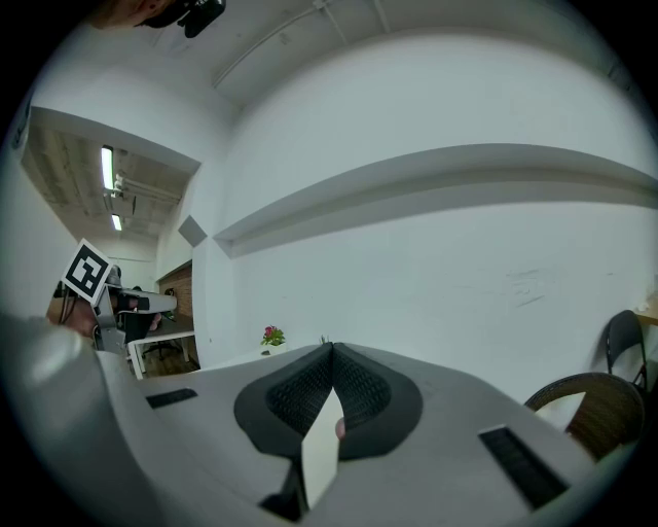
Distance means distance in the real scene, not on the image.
The distance from pixel (380, 154) to pixel (213, 355) is 155.5 cm.
Relative to the camera, pixel (188, 299) sits at a depth of 180.5 cm.
The image puts pixel (263, 223) at a depth of 92.5 cm.
